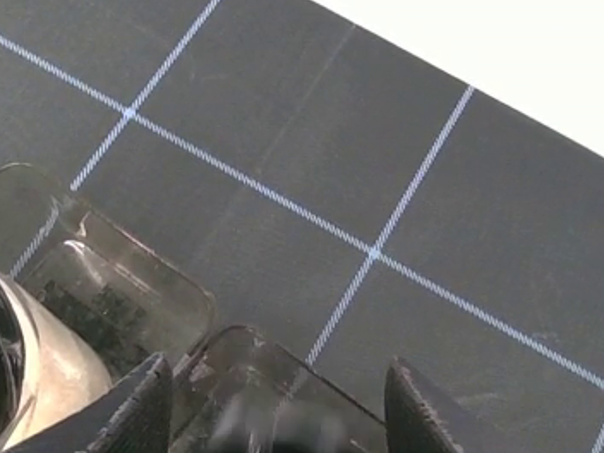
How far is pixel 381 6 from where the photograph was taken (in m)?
0.29

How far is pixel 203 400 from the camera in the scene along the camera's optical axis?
22.7 cm

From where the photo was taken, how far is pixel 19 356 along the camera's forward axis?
137 millimetres

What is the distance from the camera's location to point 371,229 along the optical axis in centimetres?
25.8

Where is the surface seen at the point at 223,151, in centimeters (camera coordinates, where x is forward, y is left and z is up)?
(26.4, 3.0, 2.8)

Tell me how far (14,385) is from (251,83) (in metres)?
0.17

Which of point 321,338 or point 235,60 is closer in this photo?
point 321,338

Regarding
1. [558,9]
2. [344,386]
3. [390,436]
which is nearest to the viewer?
[390,436]

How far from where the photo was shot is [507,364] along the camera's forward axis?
24.3cm

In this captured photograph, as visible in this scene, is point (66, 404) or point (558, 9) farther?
point (558, 9)

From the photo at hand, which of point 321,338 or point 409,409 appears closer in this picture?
point 409,409

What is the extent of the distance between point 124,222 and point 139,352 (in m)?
0.05

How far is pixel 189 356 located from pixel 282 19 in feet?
0.47

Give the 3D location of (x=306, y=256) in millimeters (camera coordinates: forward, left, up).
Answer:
(251, -1, -11)

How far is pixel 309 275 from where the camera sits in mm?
249

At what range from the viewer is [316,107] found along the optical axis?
0.27m

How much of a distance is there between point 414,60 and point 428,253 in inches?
3.29

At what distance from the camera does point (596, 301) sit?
0.26 m

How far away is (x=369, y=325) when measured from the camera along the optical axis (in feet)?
0.80

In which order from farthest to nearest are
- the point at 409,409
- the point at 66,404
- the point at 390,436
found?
the point at 66,404
the point at 390,436
the point at 409,409

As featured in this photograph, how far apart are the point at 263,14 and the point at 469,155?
4.04 inches

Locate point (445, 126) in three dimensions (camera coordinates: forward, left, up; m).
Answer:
(0.276, -0.057, 0.040)

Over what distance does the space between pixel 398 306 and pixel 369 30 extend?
0.389 ft
